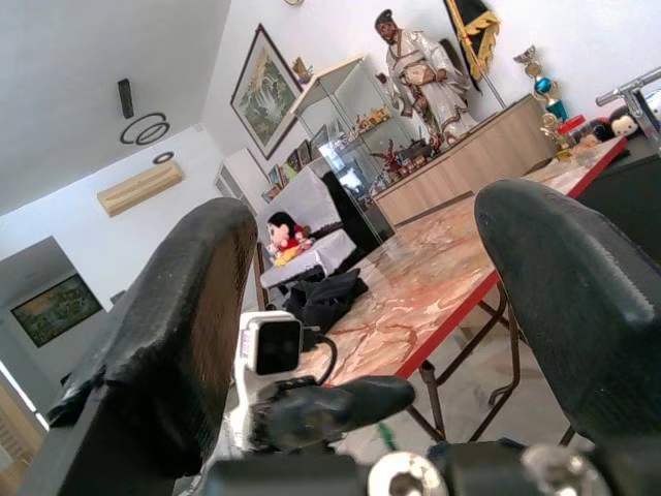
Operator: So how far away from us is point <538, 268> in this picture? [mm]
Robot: It's about 78 mm away.
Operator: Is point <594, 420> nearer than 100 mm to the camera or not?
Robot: yes
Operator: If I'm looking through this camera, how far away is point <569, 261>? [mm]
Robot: The depth is 68 mm.
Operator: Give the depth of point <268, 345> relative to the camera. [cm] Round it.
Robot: 31 cm.
